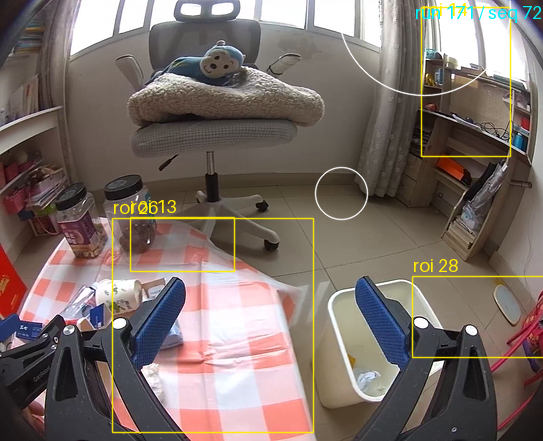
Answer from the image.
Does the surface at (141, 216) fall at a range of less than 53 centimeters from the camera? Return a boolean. true
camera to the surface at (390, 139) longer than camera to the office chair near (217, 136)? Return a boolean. true
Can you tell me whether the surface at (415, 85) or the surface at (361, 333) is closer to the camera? The surface at (361, 333) is in front.
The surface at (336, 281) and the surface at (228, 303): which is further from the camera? the surface at (336, 281)
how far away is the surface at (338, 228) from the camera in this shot It's roughly 100.6 centimeters from the lens.
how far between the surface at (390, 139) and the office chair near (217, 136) About 108.9 centimeters, straight-line.
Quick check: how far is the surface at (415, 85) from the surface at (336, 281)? The distance is about 125.2 centimeters.
